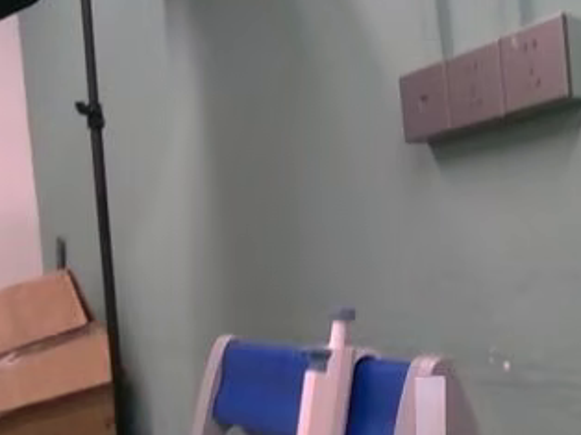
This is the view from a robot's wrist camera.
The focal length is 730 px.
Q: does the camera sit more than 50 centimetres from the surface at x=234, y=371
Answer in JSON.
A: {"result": true}
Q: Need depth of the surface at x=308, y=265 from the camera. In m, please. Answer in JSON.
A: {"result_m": 1.203}
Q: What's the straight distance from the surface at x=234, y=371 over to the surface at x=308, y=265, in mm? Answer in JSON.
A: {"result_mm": 580}
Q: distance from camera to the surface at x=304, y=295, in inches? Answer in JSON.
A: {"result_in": 47.7}
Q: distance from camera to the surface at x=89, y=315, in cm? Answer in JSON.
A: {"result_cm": 192.2}
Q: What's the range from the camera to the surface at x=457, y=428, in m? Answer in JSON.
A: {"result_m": 0.424}
